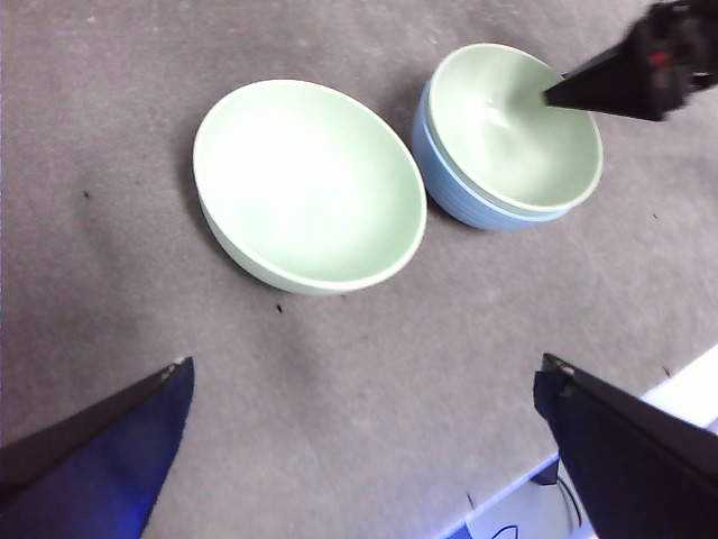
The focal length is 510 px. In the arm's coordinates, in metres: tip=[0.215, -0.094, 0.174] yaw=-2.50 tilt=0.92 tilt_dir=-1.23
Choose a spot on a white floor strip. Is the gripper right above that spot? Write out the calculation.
White floor strip: at (684, 398)
Going straight down, the gripper lands at: (250, 478)
Error right in the picture ≈ 0.367 m
Error up in the picture ≈ 0.082 m
Picture right, in the arm's axes = (cos(yaw), sin(yaw)) = (cos(-2.50), sin(-2.50)) = (-0.801, -0.598)
Picture up, in the arm's axes = (-sin(yaw), cos(yaw)) = (0.598, -0.801)
Move = error right × picture right + error up × picture up = 0.367 × (-0.801, -0.598) + 0.082 × (0.598, -0.801) = (-0.245, -0.285) m
Goal = tip + move = (0.215, -0.094) + (-0.245, -0.285) = (-0.030, -0.379) m
Distance to move = √((-0.245)² + (-0.285)²) = 0.376 m
Lined up (within 0.02 m)? 0.376 ≥ 0.02, so no
